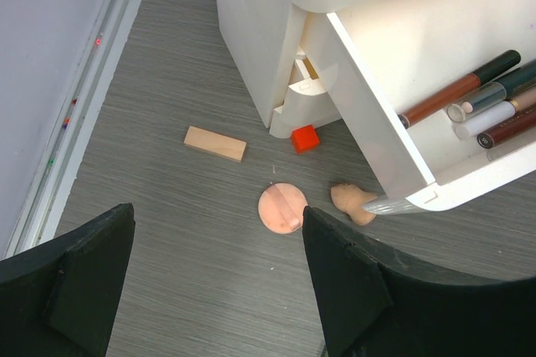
If the only one of the wooden block near (205,140) and the lip crayon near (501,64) left unmoved is the one nearest the lens, is the lip crayon left unmoved?
=> yes
Would a left-to-right scan of this photo reach the wooden block near (205,140) before the lip crayon?
=> yes
If the wooden block near (205,140) is dragged toward the lip crayon, which side of the wooden block near (205,140) trails, left or right?
=> left
If y increases upward from the bottom of the image, is the y of the wooden block near (205,140) minus the y of the lip crayon positive or negative?
=> negative
Suppose the lip crayon were placed in the wooden block near (205,140)'s spot. Would it appear larger in the camera image than it does now?
=> no
If the photo is trimmed a little at a time from the bottom, which of the lip crayon or the wooden block near (205,140) gets cut off first?
=> the wooden block
